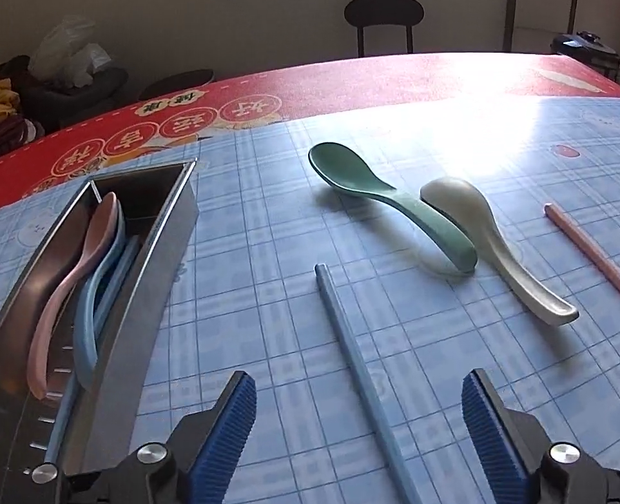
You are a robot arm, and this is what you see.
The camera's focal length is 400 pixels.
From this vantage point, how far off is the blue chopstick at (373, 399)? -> The estimated depth of the blue chopstick at (373, 399) from the camera is 16.0 centimetres.
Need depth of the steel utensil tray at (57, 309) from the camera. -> Seen from the camera, the steel utensil tray at (57, 309) lies at a depth of 19.6 centimetres.
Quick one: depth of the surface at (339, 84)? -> The surface at (339, 84) lies at roughly 45.7 centimetres from the camera.
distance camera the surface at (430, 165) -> By my estimate, the surface at (430, 165) is 29.6 centimetres from the camera.
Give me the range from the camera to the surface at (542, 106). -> From where the picture was taken, the surface at (542, 106) is about 38.6 centimetres away.
